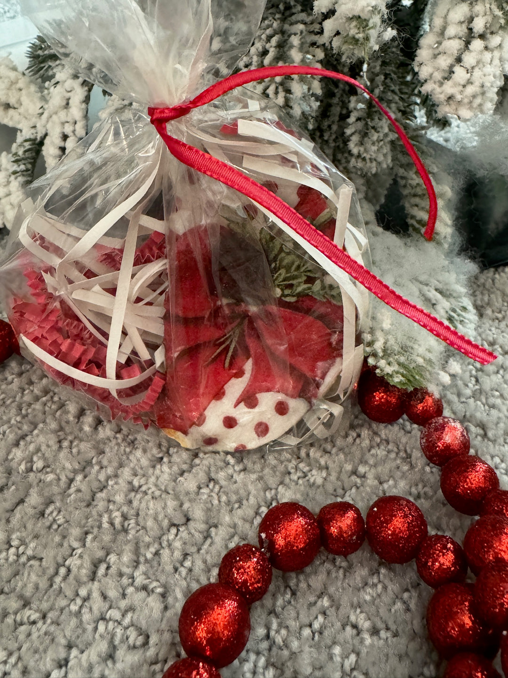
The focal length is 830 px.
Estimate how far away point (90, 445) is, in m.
0.307
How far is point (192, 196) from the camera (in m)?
0.288
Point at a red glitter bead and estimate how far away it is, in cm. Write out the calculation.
Position in the image: (215, 624)
Endpoints: (215, 584), (215, 665)
Span in the image = 665 - 584 = 81 px
Physical span ≈ 2.4 cm
Depth = focal length · physical span / span in the image = 830 · 2.4 / 81 = 24.6 cm
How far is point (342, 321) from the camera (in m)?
0.292
